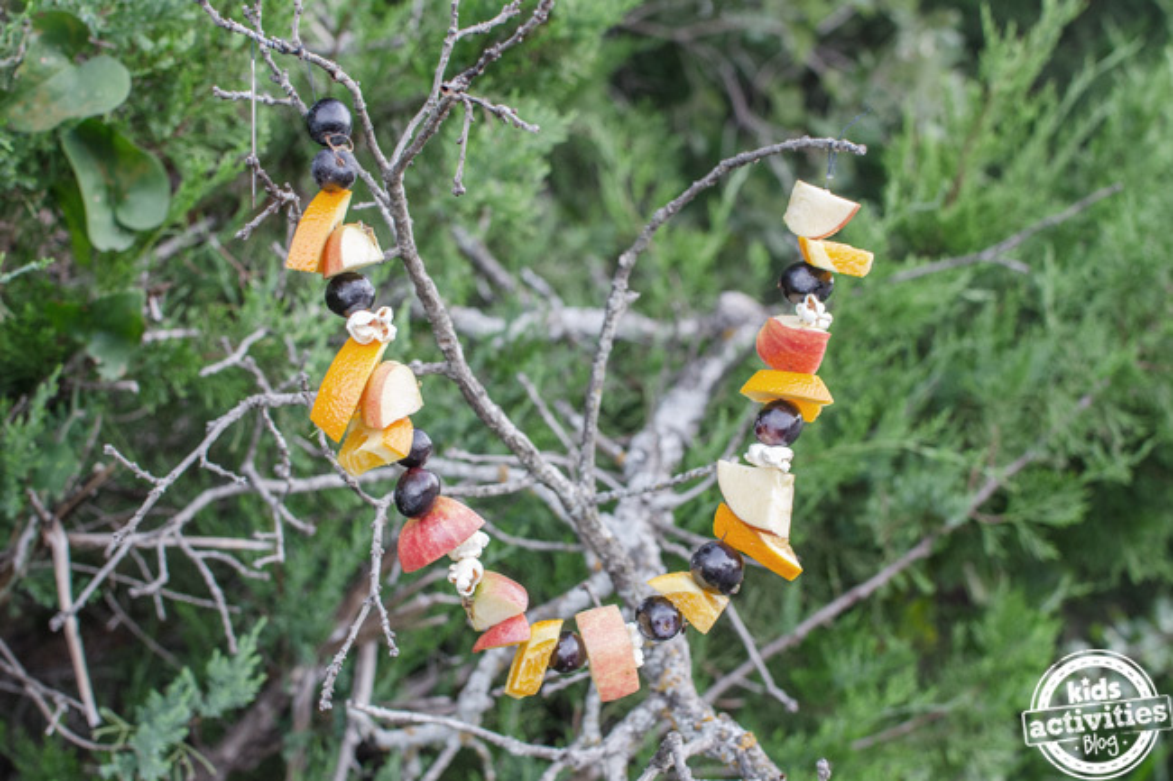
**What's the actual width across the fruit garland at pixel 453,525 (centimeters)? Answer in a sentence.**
From the image, the width of the fruit garland at pixel 453,525 is estimated at 26.7 centimeters.

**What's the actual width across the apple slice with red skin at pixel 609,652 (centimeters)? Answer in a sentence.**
From the image, the width of the apple slice with red skin at pixel 609,652 is estimated at 2.1 centimeters.

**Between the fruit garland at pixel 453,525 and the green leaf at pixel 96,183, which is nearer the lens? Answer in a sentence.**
Comparing how far the green leaf at pixel 96,183 and the fruit garland at pixel 453,525 are from the camera, the nearer is the fruit garland.

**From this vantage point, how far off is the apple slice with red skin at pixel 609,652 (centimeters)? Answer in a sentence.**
The camera is separated from the apple slice with red skin at pixel 609,652 by 50.2 centimeters.

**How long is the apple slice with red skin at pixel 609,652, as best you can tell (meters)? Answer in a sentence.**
The estimated length of the apple slice with red skin at pixel 609,652 is 0.042 meters.

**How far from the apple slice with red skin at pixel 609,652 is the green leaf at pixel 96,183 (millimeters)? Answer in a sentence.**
The green leaf at pixel 96,183 and the apple slice with red skin at pixel 609,652 are 374 millimeters apart.

